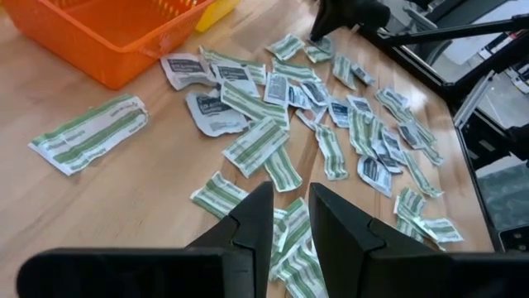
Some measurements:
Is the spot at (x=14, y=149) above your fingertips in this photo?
yep
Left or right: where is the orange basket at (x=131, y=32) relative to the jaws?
left
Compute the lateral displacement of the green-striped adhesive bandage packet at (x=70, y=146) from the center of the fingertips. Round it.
0.15 m to the left
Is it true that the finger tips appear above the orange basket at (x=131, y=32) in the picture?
nope
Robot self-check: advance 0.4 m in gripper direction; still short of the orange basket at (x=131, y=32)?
nope
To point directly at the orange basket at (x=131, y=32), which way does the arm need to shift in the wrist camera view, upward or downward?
up
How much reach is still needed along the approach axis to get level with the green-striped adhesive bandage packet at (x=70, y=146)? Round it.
around 0.08 m
